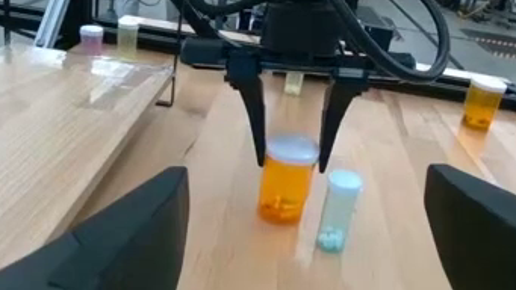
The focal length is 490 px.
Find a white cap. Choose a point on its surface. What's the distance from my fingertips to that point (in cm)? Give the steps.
Where the fingertips would meet: at (320, 187), depth ≈ 10.9 cm
White cap: at (294, 150), depth ≈ 39.2 cm
Forward = object depth - fingertip depth = 39.2 - 10.9 = 28.3 cm
Right of the fingertips ≈ 0.7 cm
Down from the fingertips ≈ 1.8 cm
Straight-line distance = √(forward² + right² + down²) = √(28.3² + 0.7² + 1.8²) = 28.4 cm
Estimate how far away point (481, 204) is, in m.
0.09
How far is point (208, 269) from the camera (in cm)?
34.3
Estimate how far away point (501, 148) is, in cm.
62.7
